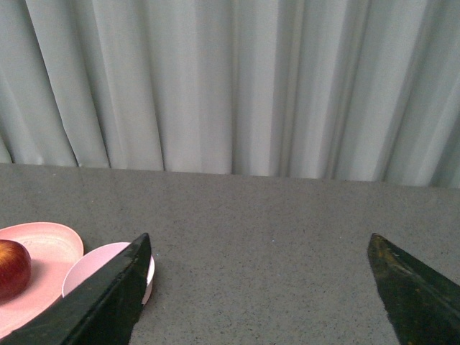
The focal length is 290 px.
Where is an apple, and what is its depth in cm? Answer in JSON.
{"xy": [15, 256], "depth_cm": 39.9}
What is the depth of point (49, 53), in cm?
58.0
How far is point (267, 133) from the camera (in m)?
0.675
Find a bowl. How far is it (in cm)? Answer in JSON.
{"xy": [103, 254], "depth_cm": 44.1}
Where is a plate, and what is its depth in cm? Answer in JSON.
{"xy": [53, 244], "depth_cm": 50.6}
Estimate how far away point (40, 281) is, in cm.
44.0
